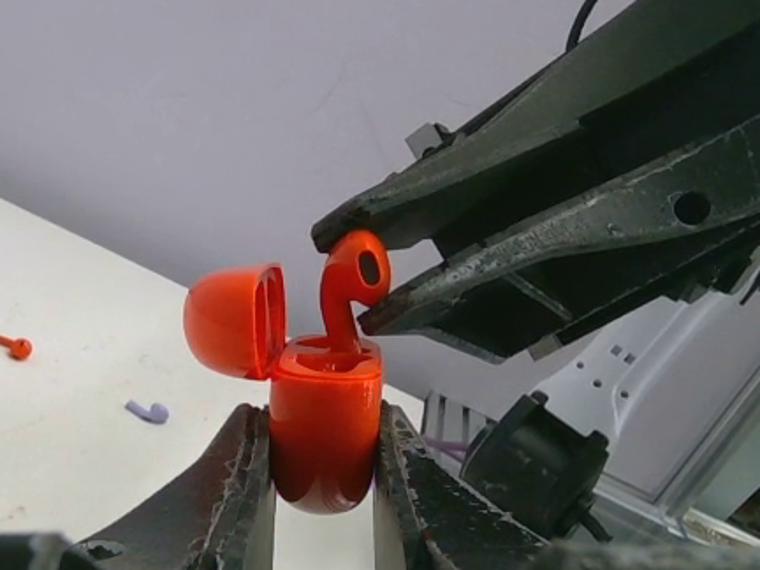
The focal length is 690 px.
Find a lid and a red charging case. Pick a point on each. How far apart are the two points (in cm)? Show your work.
Lid: pixel (238, 303), depth ~ 12.1 cm
Red charging case: pixel (328, 377), depth ~ 11.9 cm
Difference across the image ~ 2.0 cm
Depth difference = 12.1 - 11.9 = 0.2 cm
Total distance = sqrt(difference across the image**2 + depth difference**2) = sqrt(2.0**2 + 0.2**2) = 2.0 cm
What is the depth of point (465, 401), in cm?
80.7
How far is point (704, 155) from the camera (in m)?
0.156
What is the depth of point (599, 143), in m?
0.169
